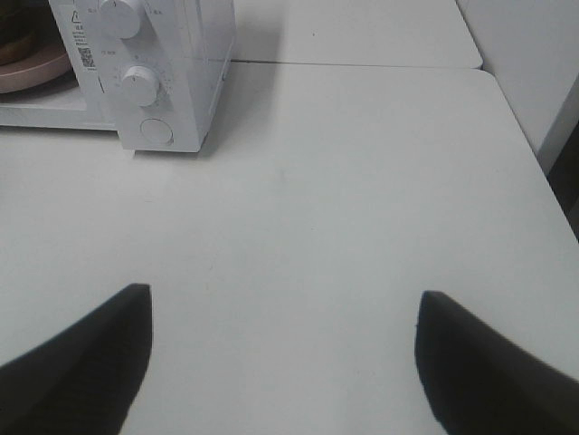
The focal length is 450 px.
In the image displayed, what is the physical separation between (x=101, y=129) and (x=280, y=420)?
375 mm

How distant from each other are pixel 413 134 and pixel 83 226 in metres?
0.399

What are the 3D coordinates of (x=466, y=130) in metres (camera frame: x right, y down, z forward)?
(0.224, -0.090, 0.577)

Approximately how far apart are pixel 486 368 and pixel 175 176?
0.474 meters

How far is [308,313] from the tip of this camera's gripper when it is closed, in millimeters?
285

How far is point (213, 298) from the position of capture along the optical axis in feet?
1.340

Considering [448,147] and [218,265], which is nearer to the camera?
[218,265]

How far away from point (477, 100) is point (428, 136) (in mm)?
113

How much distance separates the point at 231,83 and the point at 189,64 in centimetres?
19.6

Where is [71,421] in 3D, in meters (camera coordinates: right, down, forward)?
(-0.035, 0.036, 0.074)

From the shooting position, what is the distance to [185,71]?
456mm

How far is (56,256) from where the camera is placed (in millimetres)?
444

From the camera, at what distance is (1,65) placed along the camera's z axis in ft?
1.877

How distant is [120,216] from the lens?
1.574 feet

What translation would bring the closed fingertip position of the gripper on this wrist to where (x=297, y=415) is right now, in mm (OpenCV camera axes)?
(5, 128, 217)

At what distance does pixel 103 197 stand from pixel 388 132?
1.144 ft

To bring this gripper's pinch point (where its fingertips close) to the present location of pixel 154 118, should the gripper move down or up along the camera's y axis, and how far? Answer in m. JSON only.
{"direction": "up", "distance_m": 0.122}

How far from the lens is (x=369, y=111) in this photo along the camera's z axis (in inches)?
23.88

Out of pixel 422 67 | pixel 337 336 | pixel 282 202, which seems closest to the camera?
pixel 337 336

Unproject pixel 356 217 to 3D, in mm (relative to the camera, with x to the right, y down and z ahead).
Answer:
(71, 18, 475)

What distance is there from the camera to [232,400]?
1.137ft

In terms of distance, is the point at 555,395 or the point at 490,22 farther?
the point at 490,22

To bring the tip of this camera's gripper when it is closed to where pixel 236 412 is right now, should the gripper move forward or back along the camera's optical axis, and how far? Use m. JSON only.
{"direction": "forward", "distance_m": 0.220}

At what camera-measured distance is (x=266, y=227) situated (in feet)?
1.529

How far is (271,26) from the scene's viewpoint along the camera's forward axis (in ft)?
2.548

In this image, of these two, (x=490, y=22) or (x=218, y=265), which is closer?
(x=218, y=265)

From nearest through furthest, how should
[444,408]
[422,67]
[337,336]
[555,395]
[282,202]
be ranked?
1. [555,395]
2. [444,408]
3. [337,336]
4. [282,202]
5. [422,67]
